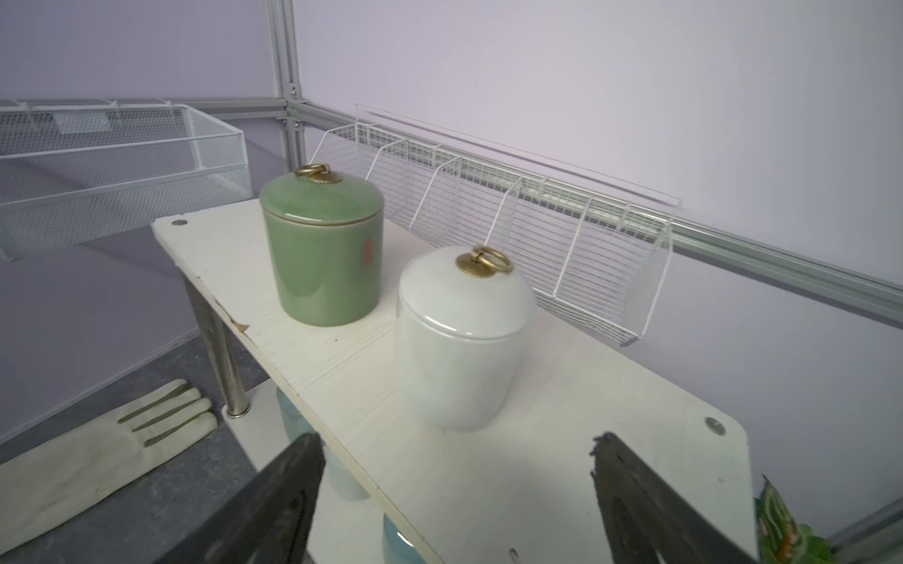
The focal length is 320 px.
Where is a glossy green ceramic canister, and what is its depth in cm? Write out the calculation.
Location: (321, 206)
Edge pixels: (271, 255), (382, 233)
Apparent size = √((382 - 271)² + (255 - 233)²) = 113 px
Actual size ≈ 7.4 cm
Depth = focal length × actual size / apparent size = 320 × 7.4 / 113 = 21.0 cm
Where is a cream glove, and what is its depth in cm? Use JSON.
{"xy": [114, 443], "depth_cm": 45.0}
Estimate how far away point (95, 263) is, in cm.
49.6
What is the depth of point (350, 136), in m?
0.618
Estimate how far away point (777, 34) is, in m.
0.320
